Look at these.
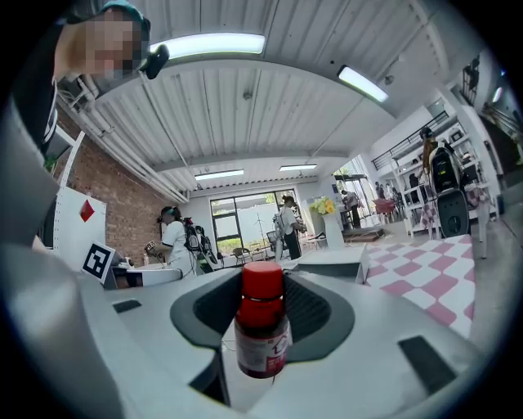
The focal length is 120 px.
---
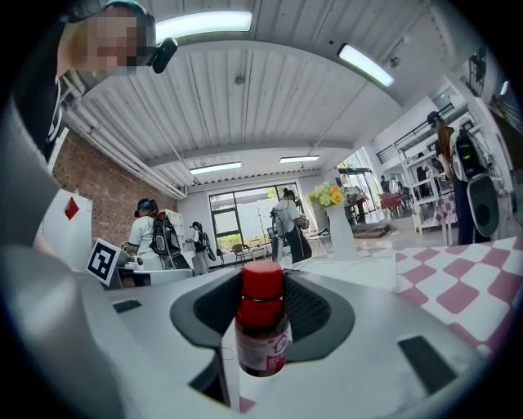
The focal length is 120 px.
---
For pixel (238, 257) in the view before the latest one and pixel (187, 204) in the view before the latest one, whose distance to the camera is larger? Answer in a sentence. Of pixel (238, 257) in the view before the latest one and pixel (187, 204) in the view before the latest one, the camera is farther from pixel (187, 204) in the view before the latest one.
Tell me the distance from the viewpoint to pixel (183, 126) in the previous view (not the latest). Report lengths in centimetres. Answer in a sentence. Pixel (183, 126) in the previous view (not the latest) lies at roughly 171 cm from the camera.
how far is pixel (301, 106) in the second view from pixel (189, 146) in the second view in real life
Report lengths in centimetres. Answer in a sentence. The estimated distance from pixel (301, 106) in the second view to pixel (189, 146) in the second view is 238 cm.
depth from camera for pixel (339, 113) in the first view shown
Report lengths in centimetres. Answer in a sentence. The distance from the camera to pixel (339, 113) in the first view shown is 196 cm.
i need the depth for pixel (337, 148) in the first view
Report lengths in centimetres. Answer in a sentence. Pixel (337, 148) in the first view lies at roughly 330 cm from the camera.
